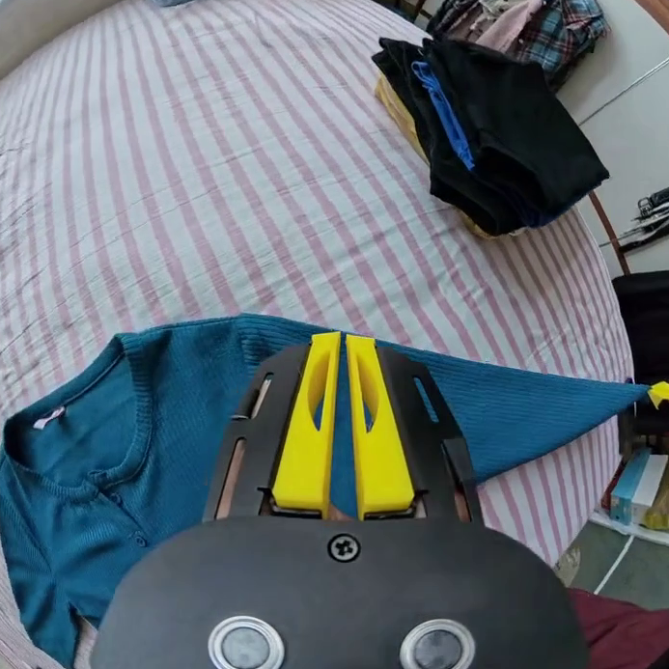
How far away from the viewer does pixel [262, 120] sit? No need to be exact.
33 cm
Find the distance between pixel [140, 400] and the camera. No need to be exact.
25 cm
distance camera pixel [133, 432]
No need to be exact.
25 cm
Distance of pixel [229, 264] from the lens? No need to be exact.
30 cm
